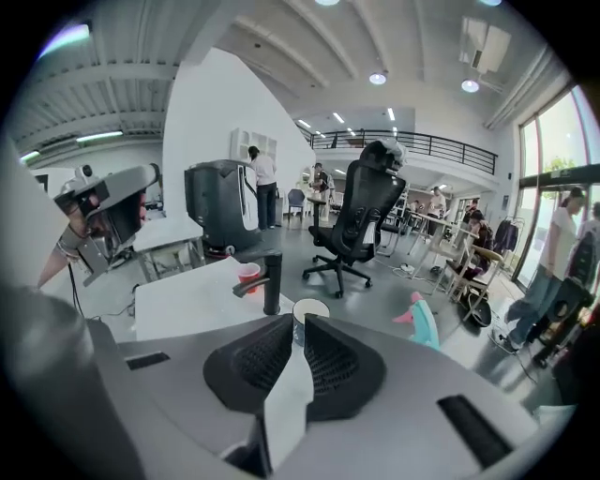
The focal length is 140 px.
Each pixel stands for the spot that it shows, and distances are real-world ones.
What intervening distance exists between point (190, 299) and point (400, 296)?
157.6cm

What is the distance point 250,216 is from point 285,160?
2.304 metres

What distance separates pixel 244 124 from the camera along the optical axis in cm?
215.2

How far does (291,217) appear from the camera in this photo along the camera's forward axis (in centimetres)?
386.6

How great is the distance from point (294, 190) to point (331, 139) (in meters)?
4.274

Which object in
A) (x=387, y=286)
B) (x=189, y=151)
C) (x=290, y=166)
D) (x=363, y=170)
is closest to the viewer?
(x=363, y=170)

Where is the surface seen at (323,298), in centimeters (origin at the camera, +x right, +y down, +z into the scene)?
(18.8, 43.9, 109.8)

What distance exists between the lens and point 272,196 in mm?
2428

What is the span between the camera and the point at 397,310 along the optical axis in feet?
3.244

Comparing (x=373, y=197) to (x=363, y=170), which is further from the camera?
(x=373, y=197)

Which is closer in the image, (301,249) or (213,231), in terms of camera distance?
(213,231)

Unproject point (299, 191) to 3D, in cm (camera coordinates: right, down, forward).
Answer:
(-2.8, -134.8, 347.8)

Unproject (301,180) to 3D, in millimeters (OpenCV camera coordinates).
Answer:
(22, -1889, 3953)

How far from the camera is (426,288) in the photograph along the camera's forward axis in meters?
1.300

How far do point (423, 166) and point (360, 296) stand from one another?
541.4 cm

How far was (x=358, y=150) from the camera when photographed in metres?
4.701

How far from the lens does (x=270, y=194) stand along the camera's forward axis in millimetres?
2404

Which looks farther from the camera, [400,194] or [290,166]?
[290,166]

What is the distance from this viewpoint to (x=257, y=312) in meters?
0.372

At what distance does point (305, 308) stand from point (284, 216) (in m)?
3.690

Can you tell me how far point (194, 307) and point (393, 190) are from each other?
125.1 cm

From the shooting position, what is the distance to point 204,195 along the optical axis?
130.0 cm

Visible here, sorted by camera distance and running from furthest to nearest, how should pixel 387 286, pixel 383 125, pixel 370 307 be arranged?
pixel 383 125 → pixel 387 286 → pixel 370 307
